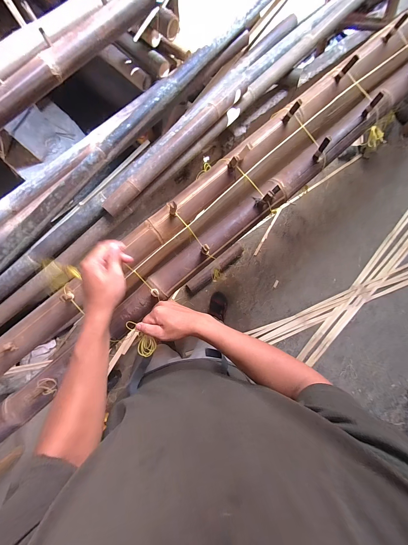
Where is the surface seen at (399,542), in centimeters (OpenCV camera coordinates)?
(13.9, 19.2, 16.2)

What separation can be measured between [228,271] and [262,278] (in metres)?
0.233

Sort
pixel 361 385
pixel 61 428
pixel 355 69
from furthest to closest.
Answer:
pixel 361 385
pixel 355 69
pixel 61 428

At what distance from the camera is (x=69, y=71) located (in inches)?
23.80

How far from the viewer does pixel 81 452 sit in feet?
1.093

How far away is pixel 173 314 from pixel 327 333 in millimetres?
1391

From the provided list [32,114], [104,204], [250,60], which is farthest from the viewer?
[32,114]

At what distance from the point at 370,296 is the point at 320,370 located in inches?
24.05

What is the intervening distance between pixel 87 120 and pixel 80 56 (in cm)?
176.7

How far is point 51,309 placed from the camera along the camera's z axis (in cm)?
51.1

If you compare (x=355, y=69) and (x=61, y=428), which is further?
(x=355, y=69)

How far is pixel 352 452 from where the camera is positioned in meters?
0.224

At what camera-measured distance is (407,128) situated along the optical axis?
161.2 centimetres

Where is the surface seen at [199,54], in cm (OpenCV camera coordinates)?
(-1.9, -98.8, 103.2)

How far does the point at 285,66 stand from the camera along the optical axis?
111.9cm

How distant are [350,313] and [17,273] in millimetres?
1878

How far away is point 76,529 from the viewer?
183mm

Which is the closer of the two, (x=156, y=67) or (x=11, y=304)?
(x=11, y=304)

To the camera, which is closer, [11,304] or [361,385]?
[11,304]

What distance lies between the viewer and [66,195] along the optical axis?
1015 mm

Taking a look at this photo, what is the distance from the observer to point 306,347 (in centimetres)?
151.1

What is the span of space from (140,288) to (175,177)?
929 mm

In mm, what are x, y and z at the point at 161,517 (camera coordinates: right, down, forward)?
(-34, 197, 183)
